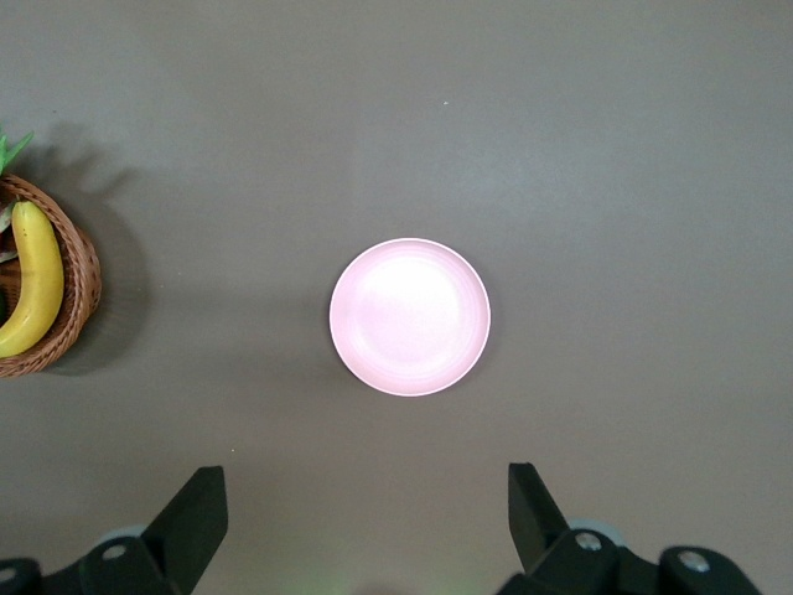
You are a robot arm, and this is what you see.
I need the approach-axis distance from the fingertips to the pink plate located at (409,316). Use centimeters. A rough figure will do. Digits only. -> 44
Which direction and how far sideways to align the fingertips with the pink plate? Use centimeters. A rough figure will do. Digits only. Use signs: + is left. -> -3
